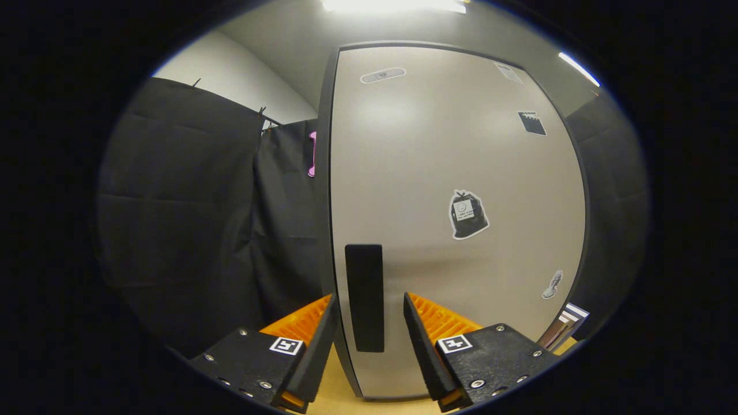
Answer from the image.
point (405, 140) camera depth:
162 millimetres
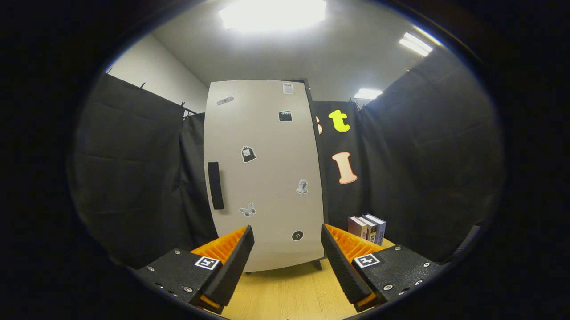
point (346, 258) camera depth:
74 millimetres
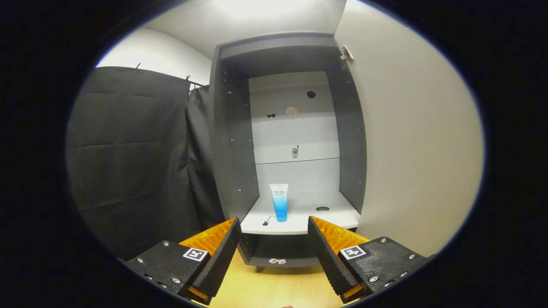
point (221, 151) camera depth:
309 millimetres
